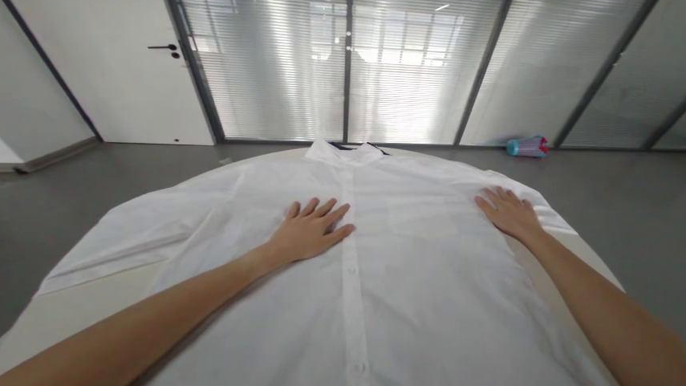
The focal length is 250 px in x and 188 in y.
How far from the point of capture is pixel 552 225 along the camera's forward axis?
0.46m

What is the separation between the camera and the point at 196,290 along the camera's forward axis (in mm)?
346

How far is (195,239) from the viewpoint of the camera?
0.45 meters

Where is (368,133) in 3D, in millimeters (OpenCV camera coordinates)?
(342, -1068, 3287)

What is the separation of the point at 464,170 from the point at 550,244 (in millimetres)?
258

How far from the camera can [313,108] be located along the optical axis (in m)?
5.24

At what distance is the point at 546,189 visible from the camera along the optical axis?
2.14m

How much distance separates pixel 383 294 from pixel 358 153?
410 millimetres

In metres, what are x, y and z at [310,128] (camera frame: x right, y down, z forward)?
(-0.695, -1.812, 5.292)

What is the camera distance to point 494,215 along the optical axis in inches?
18.08

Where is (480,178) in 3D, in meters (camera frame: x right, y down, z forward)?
(0.320, -0.043, 0.561)

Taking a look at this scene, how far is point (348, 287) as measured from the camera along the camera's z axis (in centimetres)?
35.6

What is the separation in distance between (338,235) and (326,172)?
0.21 meters

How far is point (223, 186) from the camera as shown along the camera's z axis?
1.773 ft

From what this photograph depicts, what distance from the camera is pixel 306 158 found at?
0.60m
